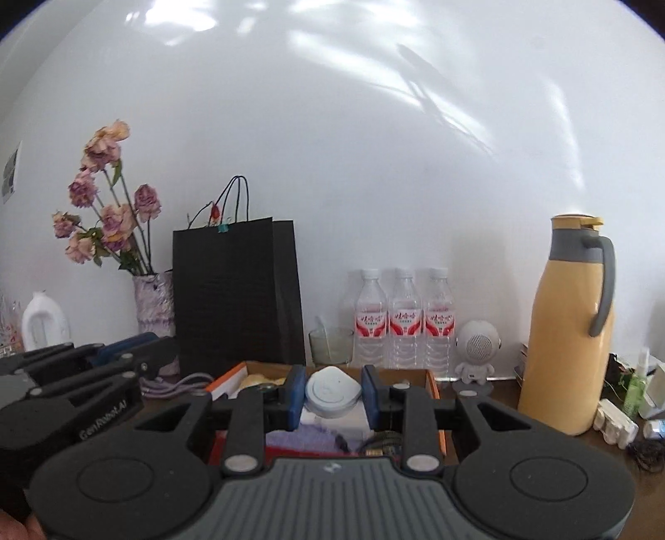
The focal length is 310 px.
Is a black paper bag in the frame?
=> yes
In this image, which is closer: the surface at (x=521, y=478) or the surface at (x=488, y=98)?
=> the surface at (x=521, y=478)
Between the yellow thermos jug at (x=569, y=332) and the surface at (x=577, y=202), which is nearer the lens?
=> the yellow thermos jug at (x=569, y=332)
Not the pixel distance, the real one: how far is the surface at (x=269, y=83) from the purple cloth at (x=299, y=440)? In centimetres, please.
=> approx. 72.2 cm
